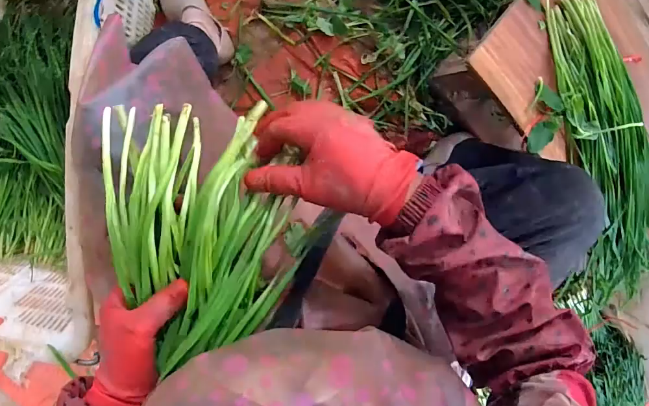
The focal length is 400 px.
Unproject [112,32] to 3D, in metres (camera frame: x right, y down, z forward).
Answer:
(-0.234, -0.200, 0.378)

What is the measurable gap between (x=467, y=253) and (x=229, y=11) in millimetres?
646

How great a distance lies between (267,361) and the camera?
0.911 ft

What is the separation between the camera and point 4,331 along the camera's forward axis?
1.384 ft

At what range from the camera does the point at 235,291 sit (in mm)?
317

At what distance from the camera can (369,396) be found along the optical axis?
23.7cm

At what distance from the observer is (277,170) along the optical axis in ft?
1.041

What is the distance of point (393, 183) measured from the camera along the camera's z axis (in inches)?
11.50

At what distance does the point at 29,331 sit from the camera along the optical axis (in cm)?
44.1

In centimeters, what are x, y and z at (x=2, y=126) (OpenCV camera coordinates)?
(-60.5, -15.8, 56.6)

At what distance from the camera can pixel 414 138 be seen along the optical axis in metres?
0.802

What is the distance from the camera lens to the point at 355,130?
1.001ft

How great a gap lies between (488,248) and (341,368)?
0.461ft

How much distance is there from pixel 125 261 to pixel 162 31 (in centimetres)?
42.8

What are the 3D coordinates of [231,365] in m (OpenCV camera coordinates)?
(-0.066, 0.119, 0.269)

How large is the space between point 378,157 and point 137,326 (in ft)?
0.762
